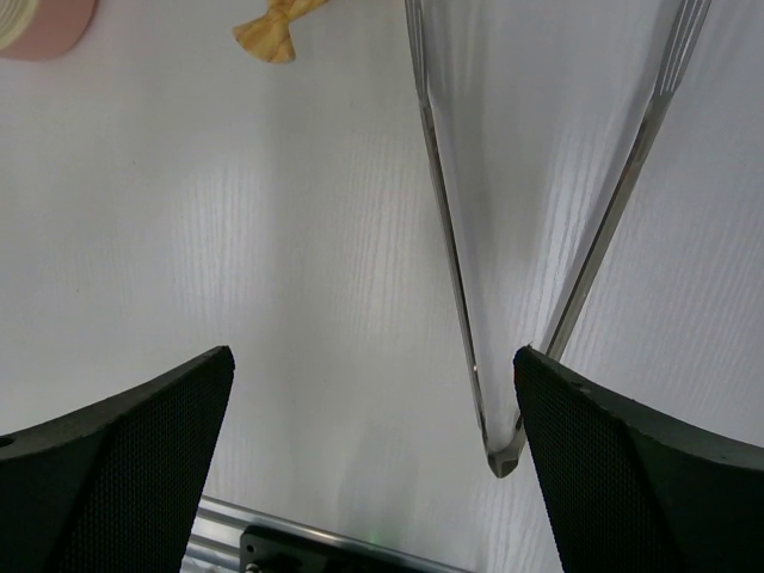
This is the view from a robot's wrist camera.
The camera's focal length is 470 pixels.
(1) How far is the pink container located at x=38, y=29 from the end of the gripper fingers?
Solution: Approximately 27.4 cm.
